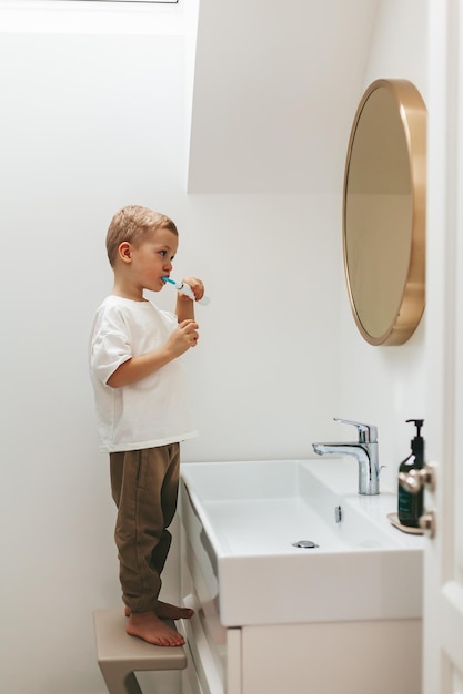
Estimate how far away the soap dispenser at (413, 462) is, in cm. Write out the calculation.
Endpoints: (412, 418), (409, 527)
Real size ≈ 20.8 cm
Size in the image = √((412 - 409)² + (527 - 418)²) = 109 px
Focal length ≈ 880 px
Distance = focal length · real size / size in the image = 880 · 20.8 / 109 = 167.9 cm
